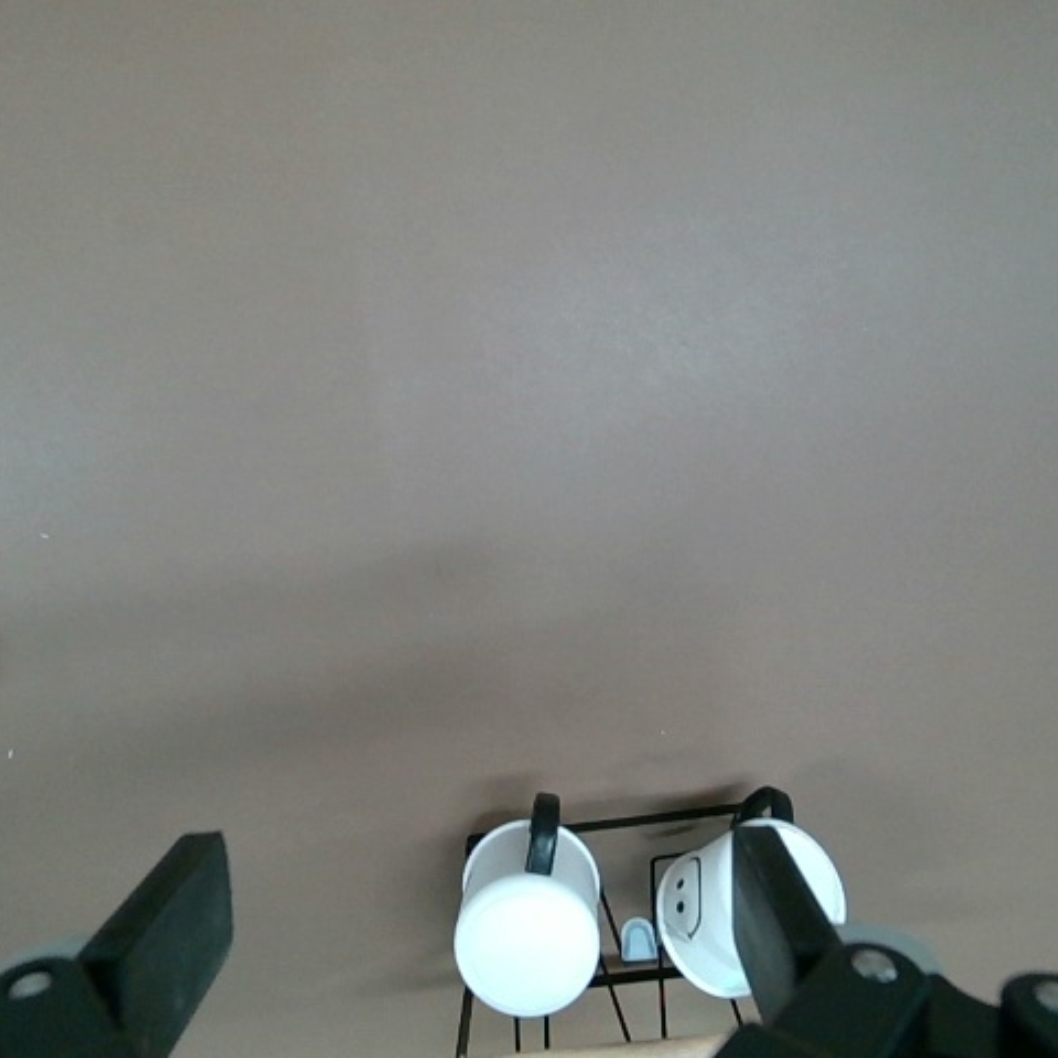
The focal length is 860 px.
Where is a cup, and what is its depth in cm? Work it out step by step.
Location: (525, 926)
Edge pixels: (461, 905), (596, 905)
Apparent size = 596 - 461 = 135 px
Physical size ≈ 8.1 cm
Distance = focal length * physical size / apparent size = 860 * 8.1 / 135 = 51.6 cm
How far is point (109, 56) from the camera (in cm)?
57.1
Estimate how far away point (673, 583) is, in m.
0.62
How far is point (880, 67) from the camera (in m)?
0.57
